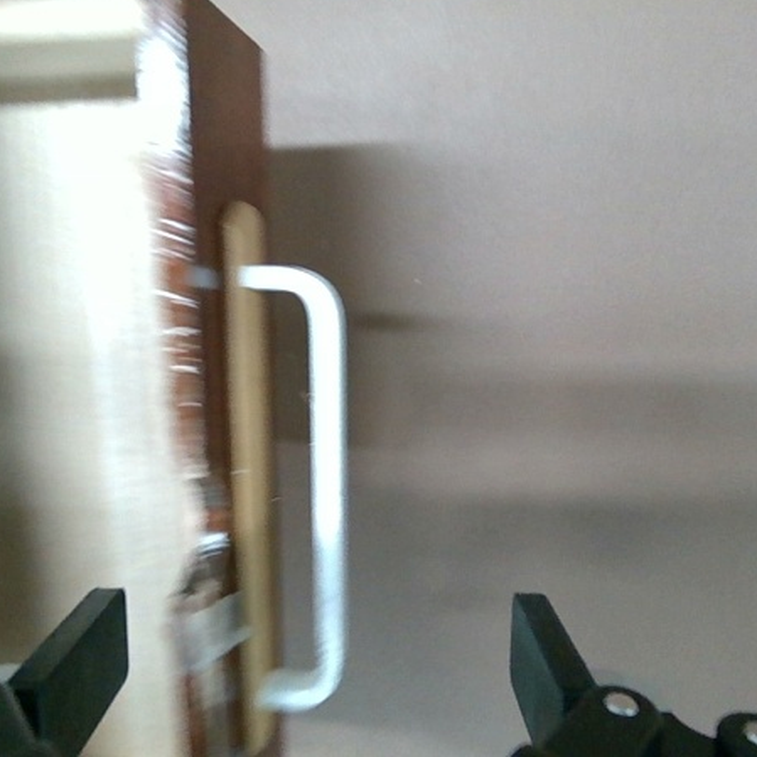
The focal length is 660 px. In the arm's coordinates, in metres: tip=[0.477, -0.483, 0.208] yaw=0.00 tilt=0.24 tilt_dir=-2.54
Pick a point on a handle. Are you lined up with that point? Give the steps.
Handle: at (292, 690)
Spot straight below the gripper: (420, 385)
Error right in the image ≈ -0.030 m
Error up in the image ≈ -0.078 m
Image right, in the arm's axes = (cos(yaw), sin(yaw)) = (cos(0.00), sin(0.00)) = (1.000, 0.000)
Image up, in the arm's axes = (-sin(yaw), cos(yaw)) = (0.000, 1.000)
Move = error right × image right + error up × image up = -0.030 × (1.000, 0.000) + (-0.078) × (0.000, 1.000) = (-0.030, -0.078) m
New position = tip + move = (0.477, -0.483) + (-0.030, -0.078) = (0.447, -0.561) m
Length of the move = √((-0.030)² + (-0.078)²) = 0.084 m
Lined up (within 0.02 m)? 0.084 ≥ 0.02, so no
